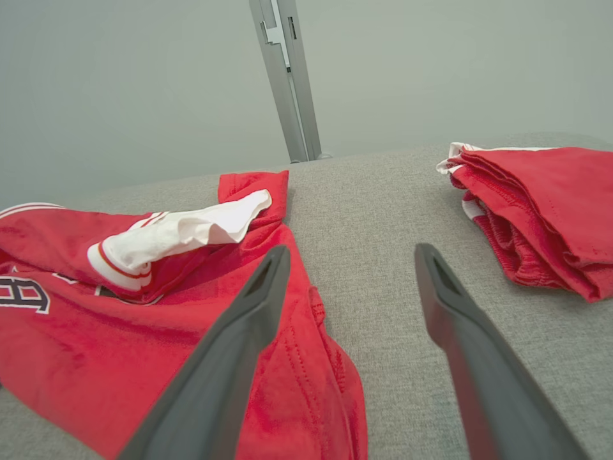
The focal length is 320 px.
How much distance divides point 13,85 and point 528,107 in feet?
3.474

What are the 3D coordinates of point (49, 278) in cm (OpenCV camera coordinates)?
(-17.9, 3.4, 23.3)

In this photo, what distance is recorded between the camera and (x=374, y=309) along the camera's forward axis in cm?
19.7

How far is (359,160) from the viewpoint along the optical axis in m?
0.394

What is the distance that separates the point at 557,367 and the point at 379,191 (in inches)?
7.97

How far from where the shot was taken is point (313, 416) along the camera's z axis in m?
0.144

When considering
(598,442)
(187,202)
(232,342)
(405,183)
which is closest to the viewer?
(232,342)

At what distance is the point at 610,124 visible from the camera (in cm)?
61.3

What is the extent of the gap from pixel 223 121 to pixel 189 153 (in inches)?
4.52

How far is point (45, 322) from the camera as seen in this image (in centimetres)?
22.4

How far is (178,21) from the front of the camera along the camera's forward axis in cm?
57.2

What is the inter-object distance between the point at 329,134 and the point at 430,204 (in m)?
0.455

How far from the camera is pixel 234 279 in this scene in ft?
0.710

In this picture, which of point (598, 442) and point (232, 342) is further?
point (598, 442)

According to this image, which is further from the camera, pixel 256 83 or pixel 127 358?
pixel 256 83

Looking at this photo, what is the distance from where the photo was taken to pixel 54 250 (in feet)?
0.793

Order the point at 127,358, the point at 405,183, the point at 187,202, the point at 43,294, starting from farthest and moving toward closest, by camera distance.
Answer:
the point at 187,202 → the point at 405,183 → the point at 43,294 → the point at 127,358

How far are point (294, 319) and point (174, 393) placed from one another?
4.30 inches

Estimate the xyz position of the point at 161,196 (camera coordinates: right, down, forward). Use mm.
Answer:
(-173, -40, 394)

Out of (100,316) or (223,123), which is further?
(223,123)

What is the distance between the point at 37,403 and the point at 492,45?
76.3 centimetres

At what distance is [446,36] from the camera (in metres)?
0.549

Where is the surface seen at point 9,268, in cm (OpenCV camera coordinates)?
(-23.6, 3.0, 26.5)
